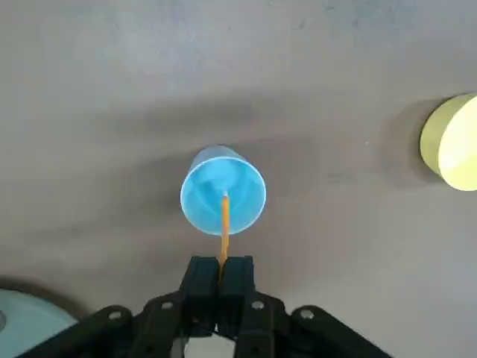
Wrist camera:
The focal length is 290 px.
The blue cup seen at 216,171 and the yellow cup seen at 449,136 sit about 0.297 m from each other.
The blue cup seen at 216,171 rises 0.079 m from the table.
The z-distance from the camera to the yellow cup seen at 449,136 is 0.361 m.
